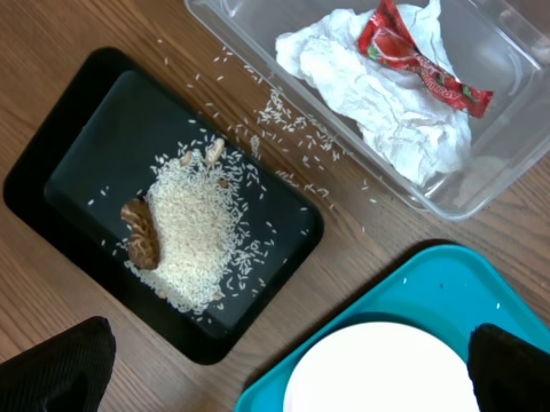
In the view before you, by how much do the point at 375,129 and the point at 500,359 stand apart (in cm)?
24.8

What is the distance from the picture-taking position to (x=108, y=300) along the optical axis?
0.397 metres

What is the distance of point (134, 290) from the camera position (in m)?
0.385

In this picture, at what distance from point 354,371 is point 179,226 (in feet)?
0.735

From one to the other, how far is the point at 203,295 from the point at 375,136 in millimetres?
228

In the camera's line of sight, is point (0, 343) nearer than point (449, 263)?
No

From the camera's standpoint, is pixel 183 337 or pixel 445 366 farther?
pixel 183 337

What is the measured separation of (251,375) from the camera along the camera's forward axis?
380mm

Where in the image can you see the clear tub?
(545, 126)

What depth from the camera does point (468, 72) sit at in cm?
33.7

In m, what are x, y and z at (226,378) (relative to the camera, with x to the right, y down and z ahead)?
(-0.050, 0.178, 0.384)

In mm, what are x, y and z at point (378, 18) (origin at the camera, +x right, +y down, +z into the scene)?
(85, -154, 301)

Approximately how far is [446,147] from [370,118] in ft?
0.222

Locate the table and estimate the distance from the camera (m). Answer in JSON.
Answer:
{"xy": [18, 69], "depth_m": 0.397}

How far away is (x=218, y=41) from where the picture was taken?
0.367 metres

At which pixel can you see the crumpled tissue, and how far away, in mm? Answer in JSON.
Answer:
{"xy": [371, 103], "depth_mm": 303}

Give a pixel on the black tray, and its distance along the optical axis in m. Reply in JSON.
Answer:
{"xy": [76, 172], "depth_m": 0.392}

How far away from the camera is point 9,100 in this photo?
1.312 feet

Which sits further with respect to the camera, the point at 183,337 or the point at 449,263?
the point at 183,337

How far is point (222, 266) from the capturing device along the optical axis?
37.5 centimetres

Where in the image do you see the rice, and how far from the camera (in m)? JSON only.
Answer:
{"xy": [195, 223], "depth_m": 0.375}

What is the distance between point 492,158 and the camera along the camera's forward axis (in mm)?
303
